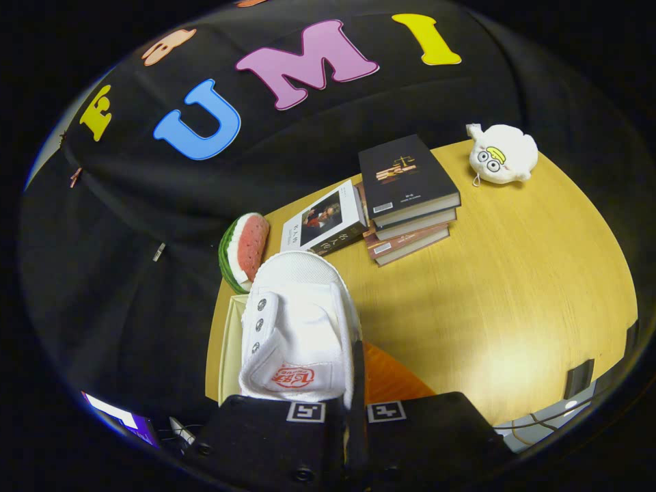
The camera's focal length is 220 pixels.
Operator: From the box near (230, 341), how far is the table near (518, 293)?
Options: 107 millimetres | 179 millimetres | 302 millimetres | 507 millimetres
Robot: 507 millimetres
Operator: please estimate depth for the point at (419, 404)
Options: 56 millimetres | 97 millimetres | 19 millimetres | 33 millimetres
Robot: 56 millimetres
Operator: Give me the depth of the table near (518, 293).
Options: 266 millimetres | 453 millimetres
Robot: 266 millimetres
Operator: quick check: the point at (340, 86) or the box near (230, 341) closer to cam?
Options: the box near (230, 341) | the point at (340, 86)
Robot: the box near (230, 341)
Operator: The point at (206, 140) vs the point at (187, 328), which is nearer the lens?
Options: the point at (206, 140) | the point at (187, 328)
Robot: the point at (206, 140)
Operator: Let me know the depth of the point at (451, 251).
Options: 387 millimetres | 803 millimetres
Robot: 387 millimetres
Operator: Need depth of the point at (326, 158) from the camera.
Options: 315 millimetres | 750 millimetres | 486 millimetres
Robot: 750 millimetres
